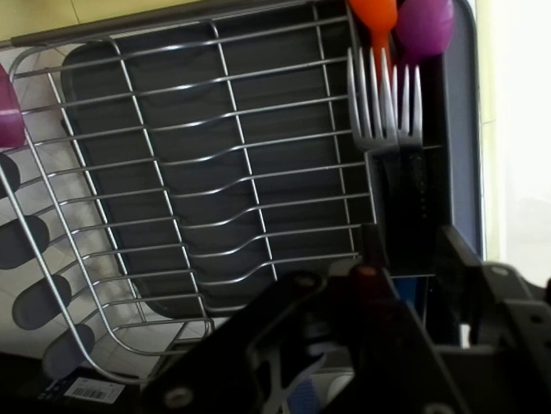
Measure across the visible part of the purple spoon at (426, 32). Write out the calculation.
Real size ≈ 3.1 cm
Edges: (396, 32), (452, 32)
Size in the image = 452 - 396 = 56 px
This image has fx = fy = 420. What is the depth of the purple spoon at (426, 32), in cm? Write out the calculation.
Distance = focal length · real size / size in the image = 420 · 3.1 / 56 = 23.2 cm
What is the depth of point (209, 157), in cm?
37.5
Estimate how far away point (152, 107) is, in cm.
39.3
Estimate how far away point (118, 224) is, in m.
0.439
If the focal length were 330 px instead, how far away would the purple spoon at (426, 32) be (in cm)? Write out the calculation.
Distance = focal length · real size / size in the image = 330 · 3.1 / 56 = 18.3 cm
